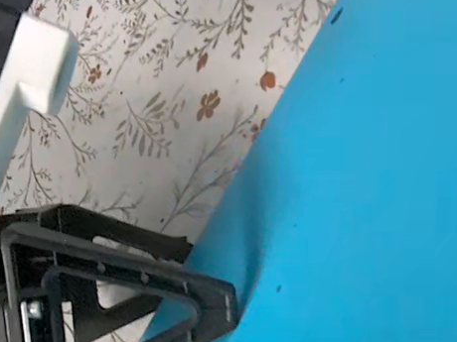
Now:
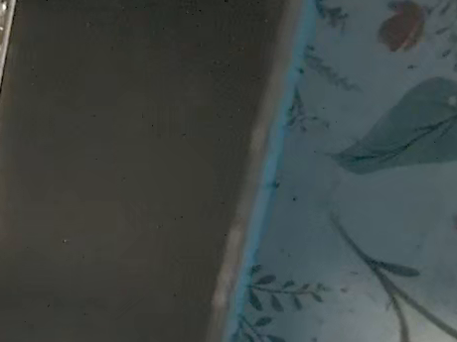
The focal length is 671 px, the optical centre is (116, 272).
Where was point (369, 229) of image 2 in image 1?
out of view
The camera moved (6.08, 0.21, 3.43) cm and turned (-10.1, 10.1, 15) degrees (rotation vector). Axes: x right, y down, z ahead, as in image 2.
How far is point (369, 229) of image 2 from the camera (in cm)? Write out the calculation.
Same point in image 1: out of view, so can't triangulate
Estimated depth: about 16.7 cm
